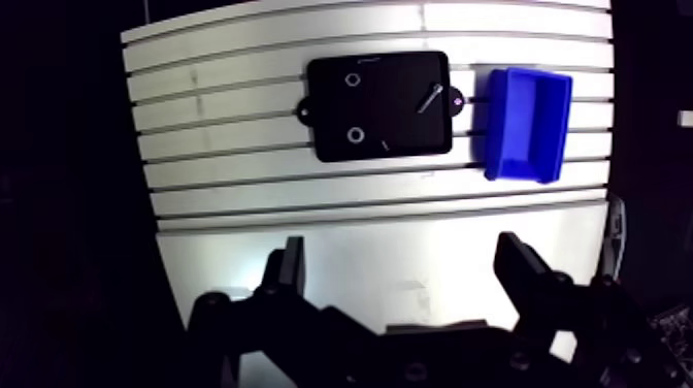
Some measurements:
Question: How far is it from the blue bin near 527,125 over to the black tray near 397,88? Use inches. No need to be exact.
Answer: Somewhere around 8 in.

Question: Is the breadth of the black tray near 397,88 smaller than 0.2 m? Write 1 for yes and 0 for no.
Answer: 1

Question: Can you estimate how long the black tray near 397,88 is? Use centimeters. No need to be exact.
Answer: 24 cm, roughly.

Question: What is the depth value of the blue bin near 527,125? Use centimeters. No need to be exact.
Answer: 55 cm.

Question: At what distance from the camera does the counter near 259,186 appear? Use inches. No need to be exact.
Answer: About 24 in from the camera.

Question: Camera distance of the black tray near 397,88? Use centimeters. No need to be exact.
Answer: About 54 cm.

